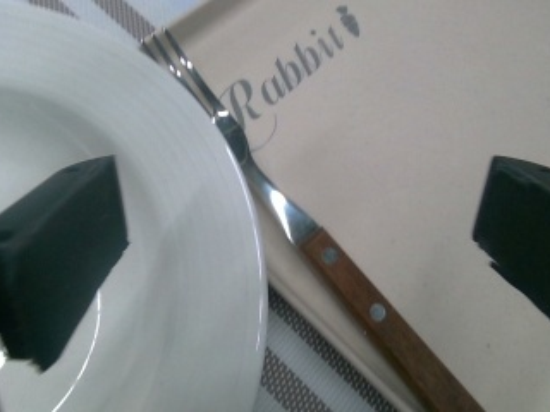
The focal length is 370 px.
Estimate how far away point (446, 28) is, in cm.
19.8
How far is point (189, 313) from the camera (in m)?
0.12
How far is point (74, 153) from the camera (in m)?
0.14
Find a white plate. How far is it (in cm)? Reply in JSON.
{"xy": [40, 98], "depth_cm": 13.6}
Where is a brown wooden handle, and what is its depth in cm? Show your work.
Position in the image: (432, 381)
Edge pixels: (374, 342), (402, 317)
Size in the image = √((402 − 374)² + (342 − 317)²) = 38 px
Physical size ≈ 1.4 cm
Depth = focal length × physical size / size in the image = 370 × 1.4 / 38 = 13.6 cm
